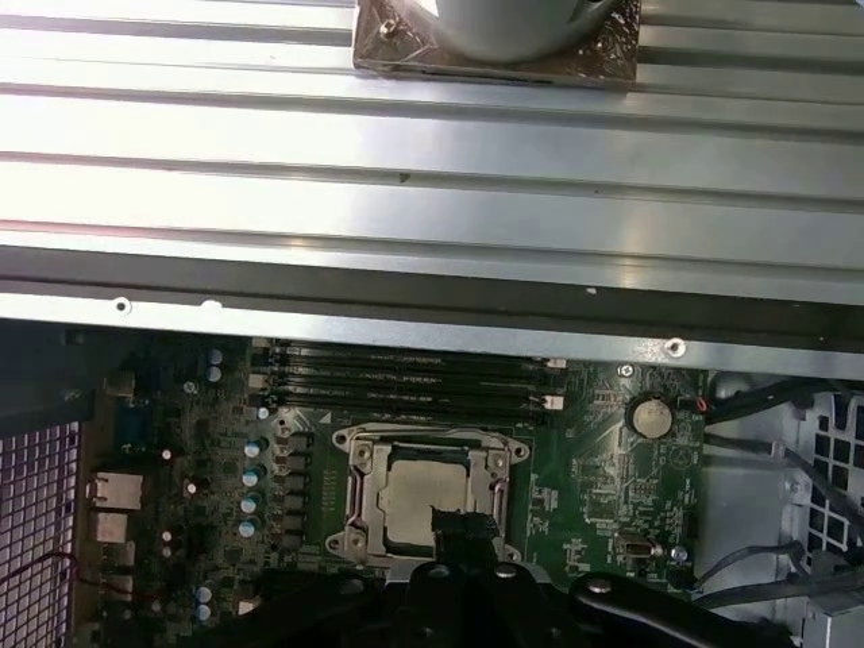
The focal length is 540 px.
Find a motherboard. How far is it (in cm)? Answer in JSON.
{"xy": [265, 459], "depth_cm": 28.6}
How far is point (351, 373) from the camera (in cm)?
28.5
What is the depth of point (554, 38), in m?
0.284
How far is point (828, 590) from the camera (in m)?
0.211
